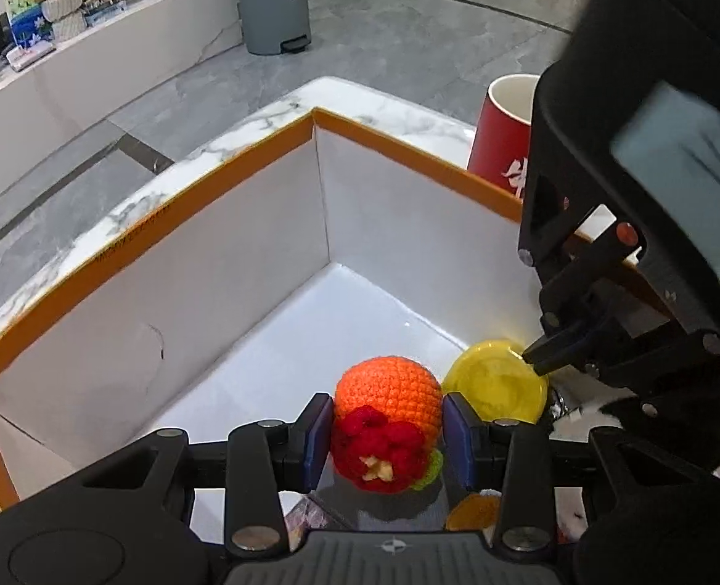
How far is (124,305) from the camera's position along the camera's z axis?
0.629 ft

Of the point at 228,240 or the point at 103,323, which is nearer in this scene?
the point at 103,323

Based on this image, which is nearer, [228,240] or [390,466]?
[390,466]

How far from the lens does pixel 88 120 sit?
48.14 inches

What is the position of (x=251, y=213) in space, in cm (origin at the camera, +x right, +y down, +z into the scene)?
(-5.5, -3.9, 22.5)

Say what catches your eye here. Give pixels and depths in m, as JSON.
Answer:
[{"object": "orange-rimmed box", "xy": [145, 246], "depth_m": 0.187}, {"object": "crocheted orange toy", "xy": [389, 389], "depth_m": 0.138}]

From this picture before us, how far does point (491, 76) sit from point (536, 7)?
0.963m

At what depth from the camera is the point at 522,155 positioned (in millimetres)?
254

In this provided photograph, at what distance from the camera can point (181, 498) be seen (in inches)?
3.02

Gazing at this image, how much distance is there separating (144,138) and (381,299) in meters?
1.189

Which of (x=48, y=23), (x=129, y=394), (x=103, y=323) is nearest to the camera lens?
(x=103, y=323)

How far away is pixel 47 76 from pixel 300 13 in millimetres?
862

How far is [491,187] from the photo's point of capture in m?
0.171

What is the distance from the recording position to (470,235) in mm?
198

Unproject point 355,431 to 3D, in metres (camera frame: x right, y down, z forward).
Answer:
(-0.001, 0.041, 0.132)

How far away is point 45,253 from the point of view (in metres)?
0.913

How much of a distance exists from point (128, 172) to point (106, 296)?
3.486ft

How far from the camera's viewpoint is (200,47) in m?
1.400
